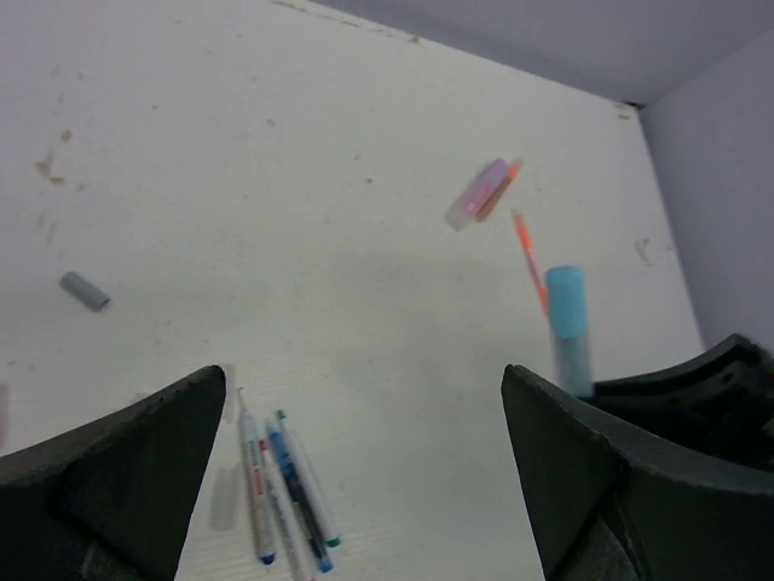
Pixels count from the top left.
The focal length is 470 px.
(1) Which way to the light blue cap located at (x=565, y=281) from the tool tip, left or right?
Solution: right
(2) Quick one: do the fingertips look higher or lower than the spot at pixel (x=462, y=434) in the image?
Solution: higher
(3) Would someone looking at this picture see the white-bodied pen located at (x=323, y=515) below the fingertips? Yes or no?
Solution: yes
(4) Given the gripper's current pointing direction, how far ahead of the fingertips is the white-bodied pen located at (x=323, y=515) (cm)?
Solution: 3.2 cm
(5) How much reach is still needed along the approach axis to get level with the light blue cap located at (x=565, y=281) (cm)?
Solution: 12.4 cm
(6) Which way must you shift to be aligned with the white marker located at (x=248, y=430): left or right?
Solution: left
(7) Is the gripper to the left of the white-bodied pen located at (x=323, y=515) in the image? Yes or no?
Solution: no
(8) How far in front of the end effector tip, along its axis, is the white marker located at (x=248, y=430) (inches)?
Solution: 3.1 in
